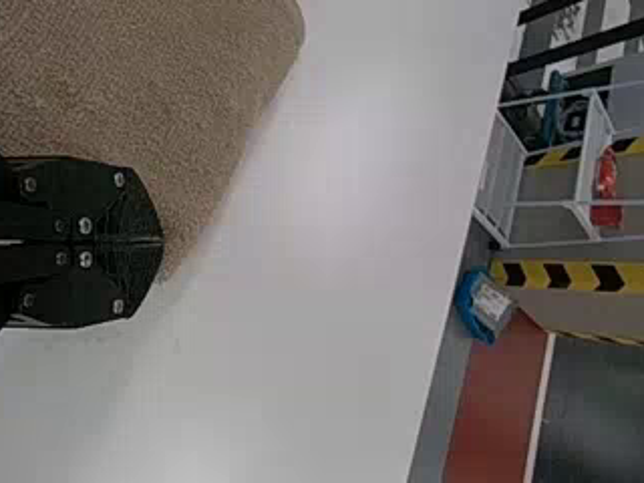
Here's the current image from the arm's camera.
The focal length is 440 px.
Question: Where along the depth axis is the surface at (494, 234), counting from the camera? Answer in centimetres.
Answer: 205.6

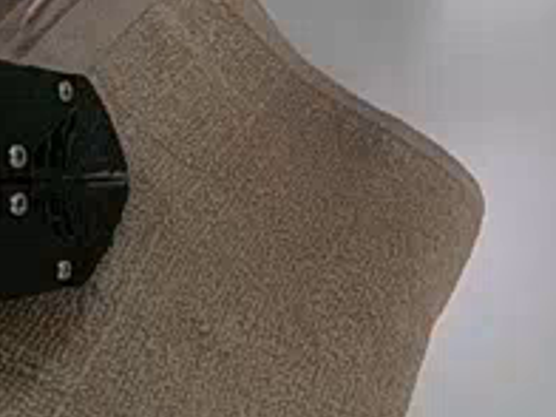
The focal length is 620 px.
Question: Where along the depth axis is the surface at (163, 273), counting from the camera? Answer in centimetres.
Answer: 21.2

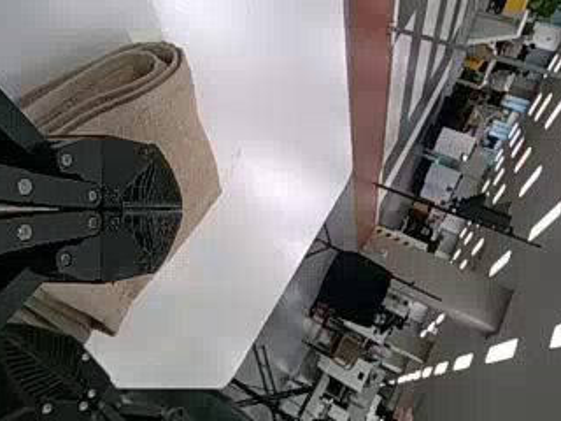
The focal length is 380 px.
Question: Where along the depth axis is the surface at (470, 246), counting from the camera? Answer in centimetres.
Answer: 806.3

